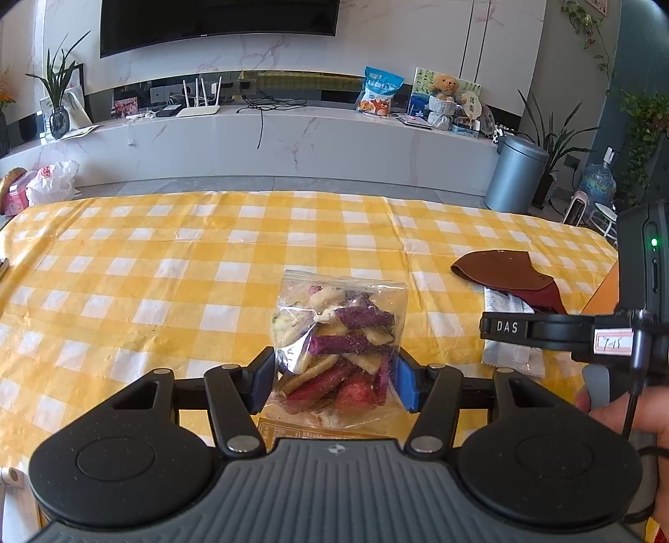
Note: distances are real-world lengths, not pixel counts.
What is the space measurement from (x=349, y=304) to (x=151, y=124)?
1.45 m

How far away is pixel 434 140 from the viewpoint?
4.272ft

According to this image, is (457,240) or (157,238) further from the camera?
(457,240)

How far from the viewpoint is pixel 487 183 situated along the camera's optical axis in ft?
4.78

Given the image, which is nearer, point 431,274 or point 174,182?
point 431,274

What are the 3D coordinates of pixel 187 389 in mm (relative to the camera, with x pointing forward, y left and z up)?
(87, 47, -34)

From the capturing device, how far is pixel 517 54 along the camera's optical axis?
3.843 feet

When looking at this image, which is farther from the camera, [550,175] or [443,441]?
[550,175]

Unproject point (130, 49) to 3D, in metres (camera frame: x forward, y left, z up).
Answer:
(0.936, 0.990, 1.110)

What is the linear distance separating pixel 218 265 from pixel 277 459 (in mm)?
254

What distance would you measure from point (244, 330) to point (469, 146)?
1.48 metres

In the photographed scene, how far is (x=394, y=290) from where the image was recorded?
14.7cm

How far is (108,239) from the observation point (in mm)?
291

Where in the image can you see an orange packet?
[284,430]

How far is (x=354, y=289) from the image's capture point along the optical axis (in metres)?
0.14

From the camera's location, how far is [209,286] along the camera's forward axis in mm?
257

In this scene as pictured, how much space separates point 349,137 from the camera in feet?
4.17

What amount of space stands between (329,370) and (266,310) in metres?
0.13
